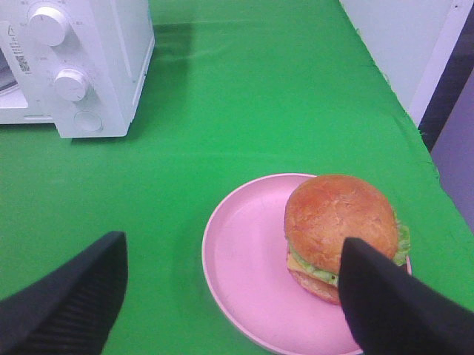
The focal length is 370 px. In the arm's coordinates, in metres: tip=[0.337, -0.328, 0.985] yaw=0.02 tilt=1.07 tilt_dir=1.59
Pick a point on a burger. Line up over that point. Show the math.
Burger: at (337, 221)
Spot straight below the gripper: below the picture
Error right in the picture: about 0.091 m
Error up in the picture: about 0.115 m
Picture right, in the arm's axes = (cos(yaw), sin(yaw)) = (cos(0.02), sin(0.02)) = (1.000, 0.020)
Picture up, in the arm's axes = (-sin(yaw), cos(yaw)) = (-0.020, 1.000)
Move = error right * picture right + error up * picture up = 0.091 * (1.000, 0.020) + 0.115 * (-0.020, 1.000) = (0.089, 0.117) m
Target = tip + move = (0.337, -0.328) + (0.089, 0.117) = (0.426, -0.211) m
Length of the move = sqrt(0.089^2 + 0.117^2) = 0.147 m
Lined up already (within 0.02 m)? 0.147 >= 0.02, so no
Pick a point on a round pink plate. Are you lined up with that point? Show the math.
Round pink plate: at (244, 258)
Spot straight below the gripper: below the picture
Error right in the picture: about 0.013 m
Error up in the picture: about 0.125 m
Picture right, in the arm's axes = (cos(yaw), sin(yaw)) = (cos(0.02), sin(0.02)) = (1.000, 0.020)
Picture up, in the arm's axes = (-sin(yaw), cos(yaw)) = (-0.020, 1.000)
Move = error right * picture right + error up * picture up = 0.013 * (1.000, 0.020) + 0.125 * (-0.020, 1.000) = (0.010, 0.125) m
Target = tip + move = (0.337, -0.328) + (0.010, 0.125) = (0.347, -0.203) m
Length of the move = sqrt(0.010^2 + 0.125^2) = 0.125 m
Lined up (within 0.02 m)? 0.125 >= 0.02, so no
